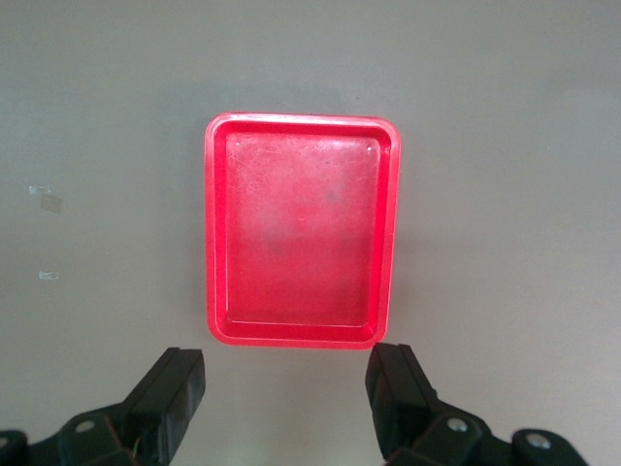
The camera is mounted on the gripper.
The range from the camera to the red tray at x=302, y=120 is 509mm.
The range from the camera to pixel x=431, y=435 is 121mm.
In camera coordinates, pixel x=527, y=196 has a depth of 544mm.
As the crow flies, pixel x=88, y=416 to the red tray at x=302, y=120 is 446mm.
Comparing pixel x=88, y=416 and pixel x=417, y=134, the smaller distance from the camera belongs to pixel x=88, y=416.
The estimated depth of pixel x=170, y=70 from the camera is 519mm.
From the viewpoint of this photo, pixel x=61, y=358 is 598mm away.
